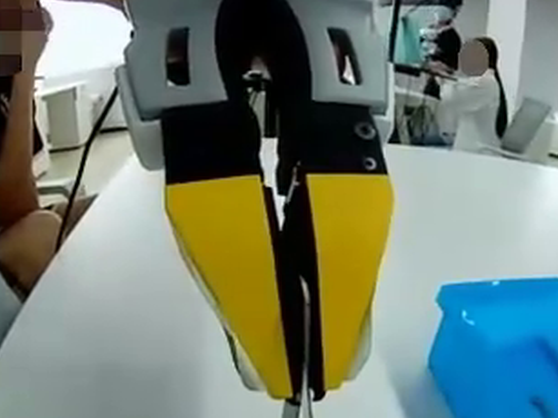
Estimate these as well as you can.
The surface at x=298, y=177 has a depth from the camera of 9 cm.
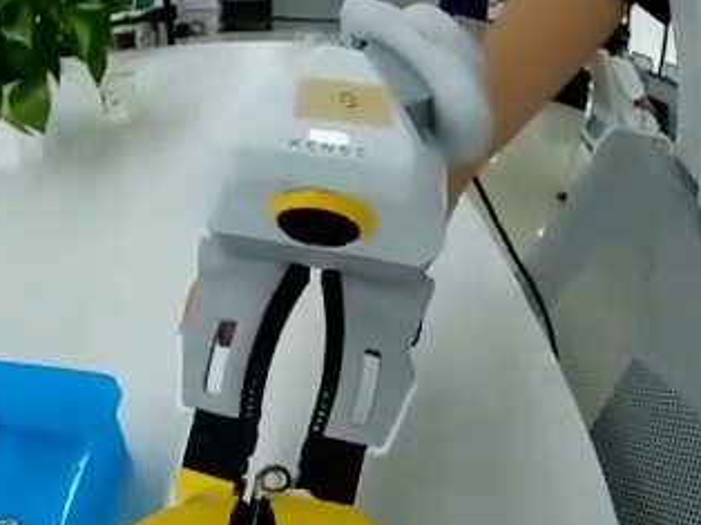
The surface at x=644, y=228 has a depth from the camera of 32 cm.
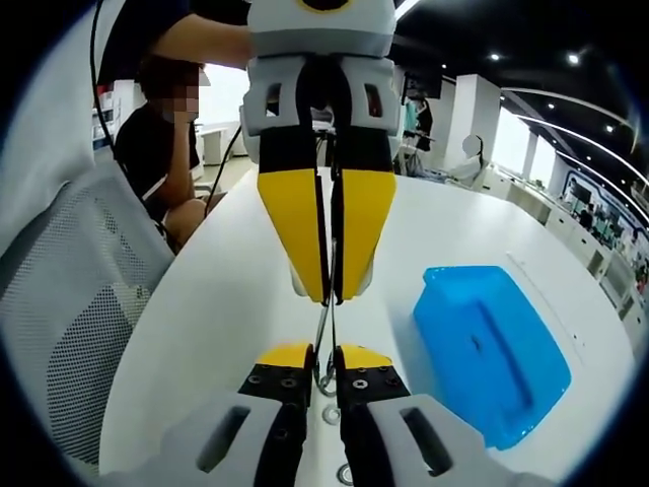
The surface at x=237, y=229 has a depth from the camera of 30 cm.
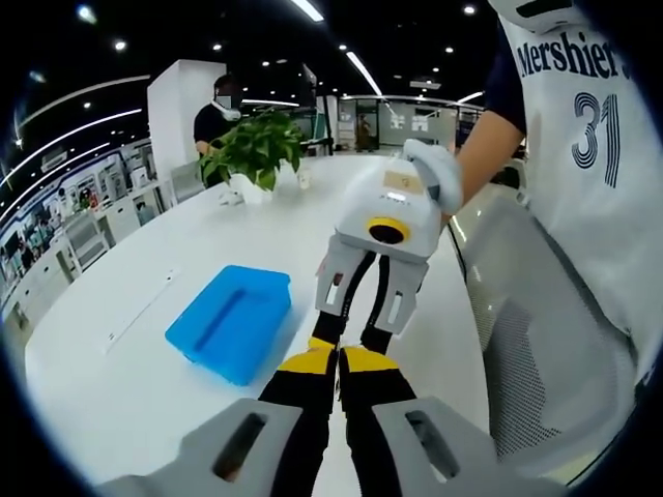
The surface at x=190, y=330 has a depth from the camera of 24 cm.
